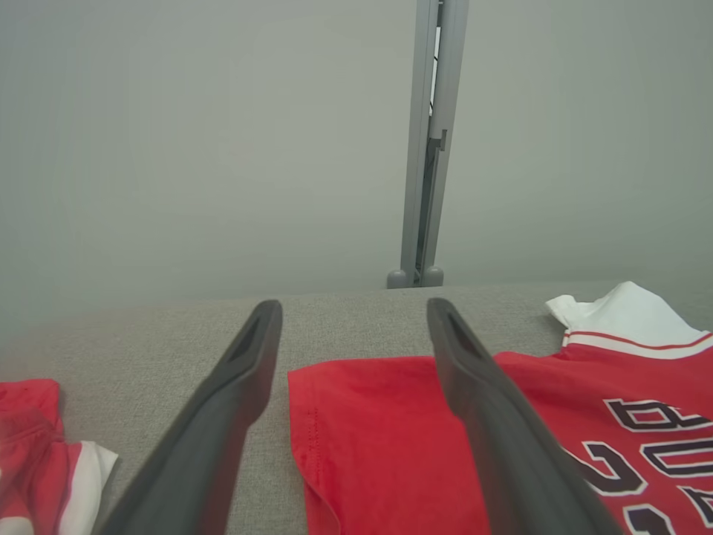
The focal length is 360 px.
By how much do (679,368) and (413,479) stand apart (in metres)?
0.248

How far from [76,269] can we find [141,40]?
43.1 cm

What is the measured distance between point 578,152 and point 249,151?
570 mm

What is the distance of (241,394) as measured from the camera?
7.2 centimetres

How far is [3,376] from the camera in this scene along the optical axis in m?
0.326

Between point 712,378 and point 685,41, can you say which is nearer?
point 712,378

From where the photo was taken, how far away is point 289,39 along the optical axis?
53.7cm

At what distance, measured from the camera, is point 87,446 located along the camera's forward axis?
8.66 inches

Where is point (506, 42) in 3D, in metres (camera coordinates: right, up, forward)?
(0.228, 0.343, 0.559)

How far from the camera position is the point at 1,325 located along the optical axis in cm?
73.7

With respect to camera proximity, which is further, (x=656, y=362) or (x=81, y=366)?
(x=81, y=366)

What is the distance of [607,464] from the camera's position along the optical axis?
21.8 centimetres

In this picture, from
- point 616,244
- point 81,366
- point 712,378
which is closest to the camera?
point 712,378

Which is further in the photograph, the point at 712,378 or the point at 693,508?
the point at 712,378

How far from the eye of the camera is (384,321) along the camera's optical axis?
377mm

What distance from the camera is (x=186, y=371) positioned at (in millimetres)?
314

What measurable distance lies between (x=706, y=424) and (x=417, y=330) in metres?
0.224

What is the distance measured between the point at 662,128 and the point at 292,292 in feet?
2.406

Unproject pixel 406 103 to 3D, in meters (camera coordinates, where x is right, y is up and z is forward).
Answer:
(0.080, 0.260, 0.588)

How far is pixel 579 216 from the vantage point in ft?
2.293

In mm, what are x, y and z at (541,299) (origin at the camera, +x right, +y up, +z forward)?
(214, -38, 416)

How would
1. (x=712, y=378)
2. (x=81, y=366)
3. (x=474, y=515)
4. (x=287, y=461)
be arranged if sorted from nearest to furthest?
1. (x=474, y=515)
2. (x=287, y=461)
3. (x=712, y=378)
4. (x=81, y=366)

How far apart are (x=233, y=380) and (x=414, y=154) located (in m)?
0.611
